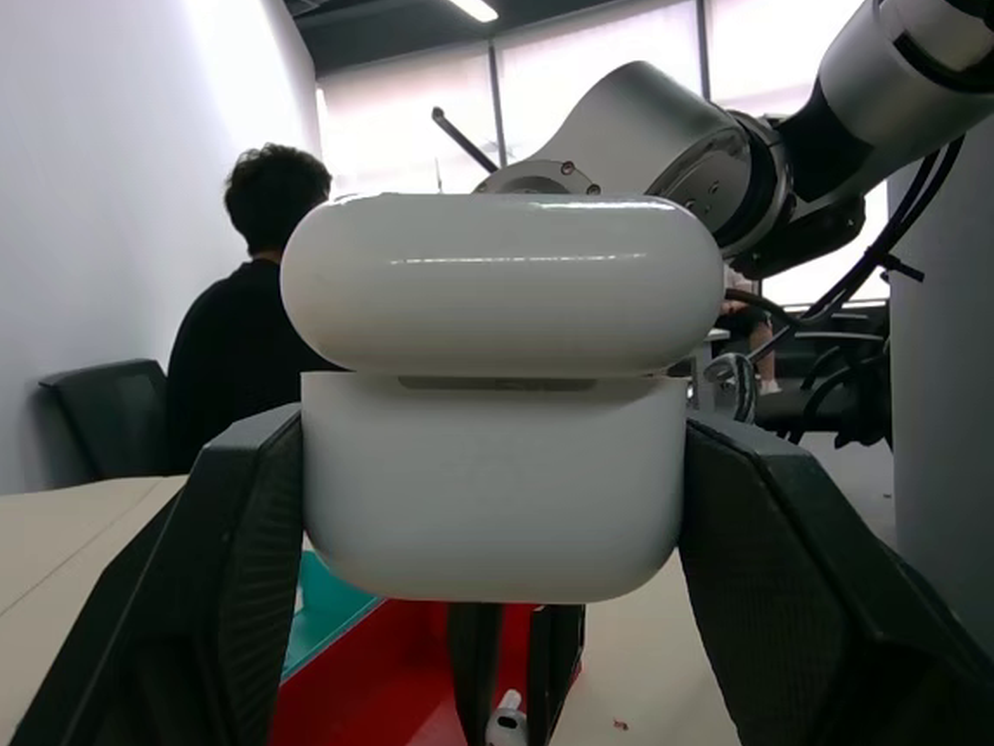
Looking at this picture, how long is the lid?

0.053m.

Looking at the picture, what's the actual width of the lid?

0.022m.

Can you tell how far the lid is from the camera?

0.077m.

